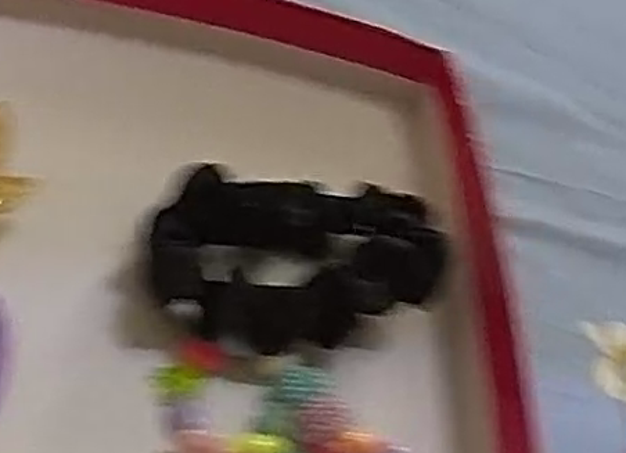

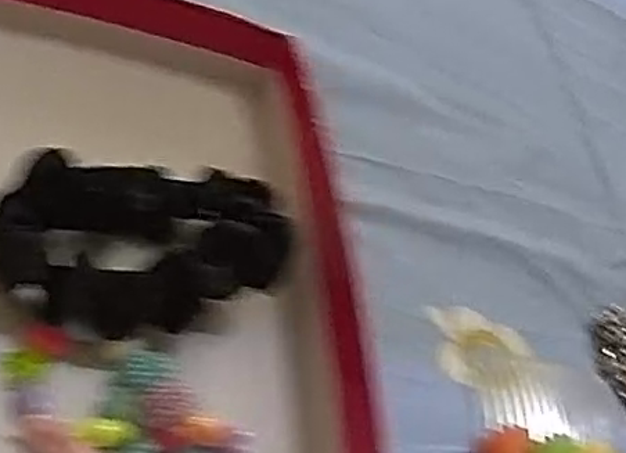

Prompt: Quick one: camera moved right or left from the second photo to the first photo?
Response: Left

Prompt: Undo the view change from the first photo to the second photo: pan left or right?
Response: Left

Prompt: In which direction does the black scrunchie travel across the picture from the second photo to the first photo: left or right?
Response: Right

